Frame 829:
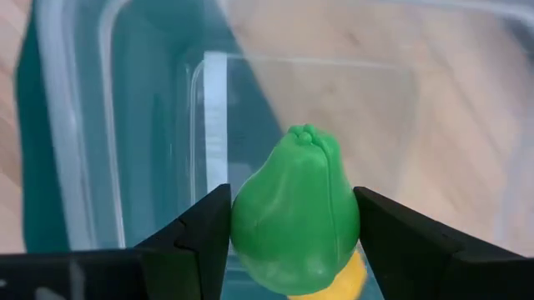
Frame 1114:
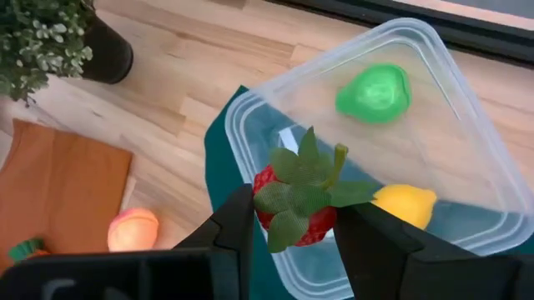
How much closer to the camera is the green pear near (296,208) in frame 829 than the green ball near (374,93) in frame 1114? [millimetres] 133 mm
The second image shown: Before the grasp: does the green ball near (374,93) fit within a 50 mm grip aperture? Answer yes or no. no
